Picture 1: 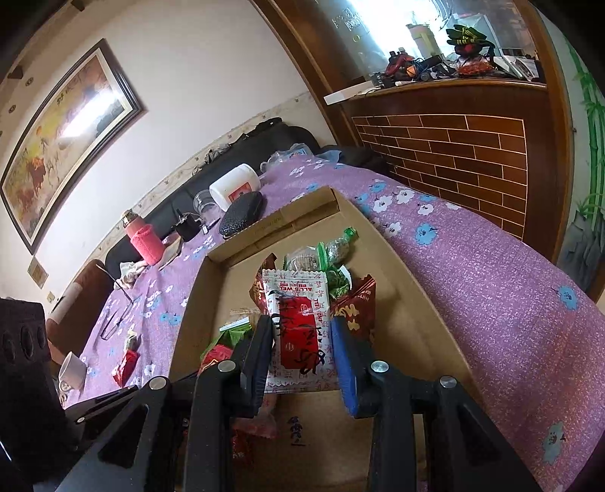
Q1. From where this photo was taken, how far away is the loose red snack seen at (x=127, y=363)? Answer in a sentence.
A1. The distance between the lens and the loose red snack seen at (x=127, y=363) is 26.3 centimeters.

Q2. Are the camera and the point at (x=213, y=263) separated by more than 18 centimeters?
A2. yes

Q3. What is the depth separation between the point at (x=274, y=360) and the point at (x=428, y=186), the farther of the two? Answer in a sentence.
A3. The additional distance from the camera to the point at (x=428, y=186), beyond the point at (x=274, y=360), is 74.7 centimeters.

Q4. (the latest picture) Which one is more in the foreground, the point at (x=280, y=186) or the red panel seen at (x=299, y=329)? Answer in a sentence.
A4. Of the point at (x=280, y=186) and the red panel seen at (x=299, y=329), the one in front from the camera's view is the red panel seen at (x=299, y=329).

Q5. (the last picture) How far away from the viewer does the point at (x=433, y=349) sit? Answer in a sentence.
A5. Along the camera's viewing axis, the point at (x=433, y=349) is 11.6 centimeters out.

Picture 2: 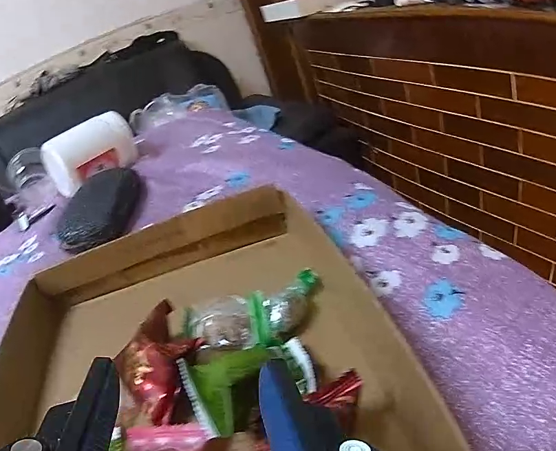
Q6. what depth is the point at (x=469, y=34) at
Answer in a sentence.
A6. The estimated depth of the point at (x=469, y=34) from the camera is 69.1 centimeters.

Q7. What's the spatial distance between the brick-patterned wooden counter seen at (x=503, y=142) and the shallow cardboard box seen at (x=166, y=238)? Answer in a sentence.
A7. Measured in 3D, the distance from the brick-patterned wooden counter seen at (x=503, y=142) to the shallow cardboard box seen at (x=166, y=238) is 71.8 centimeters.

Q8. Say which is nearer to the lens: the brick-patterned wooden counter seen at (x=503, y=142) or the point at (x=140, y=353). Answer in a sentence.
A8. Of the brick-patterned wooden counter seen at (x=503, y=142) and the point at (x=140, y=353), nearest the camera position is the point at (x=140, y=353).

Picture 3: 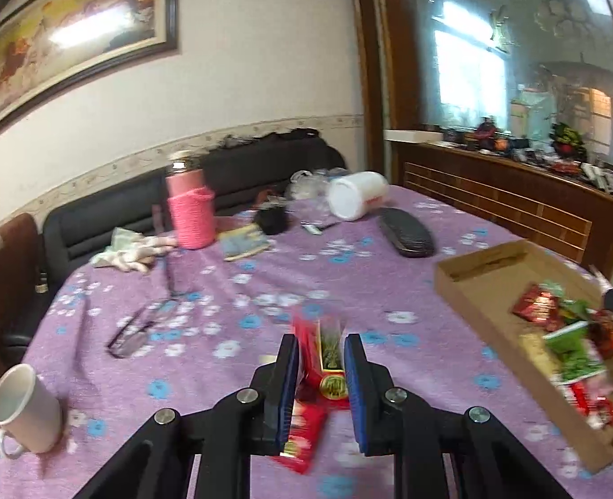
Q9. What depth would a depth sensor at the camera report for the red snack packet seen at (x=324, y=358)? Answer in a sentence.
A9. The red snack packet seen at (x=324, y=358) is at a depth of 11.0 centimeters.

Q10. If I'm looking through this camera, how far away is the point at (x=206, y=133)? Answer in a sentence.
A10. The depth of the point at (x=206, y=133) is 144.7 centimeters.

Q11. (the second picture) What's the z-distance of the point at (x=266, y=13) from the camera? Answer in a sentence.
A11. The point at (x=266, y=13) appears at a camera distance of 128.8 centimeters.

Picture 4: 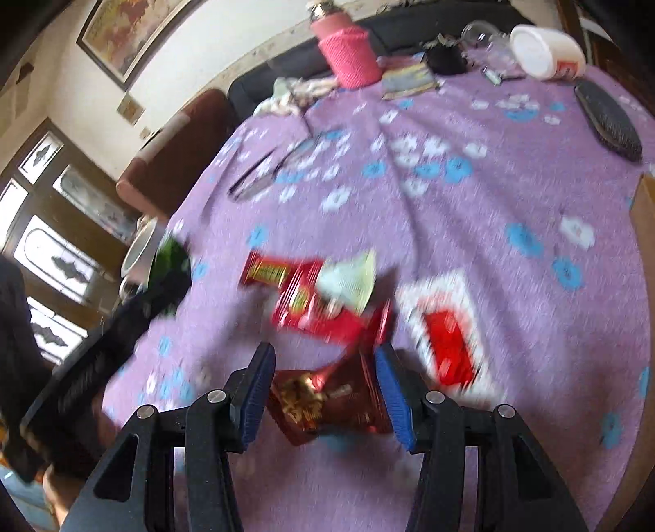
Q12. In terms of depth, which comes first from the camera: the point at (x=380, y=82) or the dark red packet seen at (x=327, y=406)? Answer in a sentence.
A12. Of the point at (x=380, y=82) and the dark red packet seen at (x=327, y=406), nearest the camera position is the dark red packet seen at (x=327, y=406).

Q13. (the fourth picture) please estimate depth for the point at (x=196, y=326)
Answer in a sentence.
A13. The scene depth at the point at (x=196, y=326) is 22.0 centimeters.

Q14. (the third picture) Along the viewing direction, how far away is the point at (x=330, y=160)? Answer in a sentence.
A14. Along the camera's viewing axis, the point at (x=330, y=160) is 157.7 centimeters out.

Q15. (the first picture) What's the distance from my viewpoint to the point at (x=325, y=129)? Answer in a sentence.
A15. The point at (x=325, y=129) is at a depth of 163.7 centimeters.

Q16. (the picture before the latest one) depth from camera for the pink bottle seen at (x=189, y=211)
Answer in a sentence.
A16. Relative to the camera, the pink bottle seen at (x=189, y=211) sits at a depth of 47.0 centimeters.

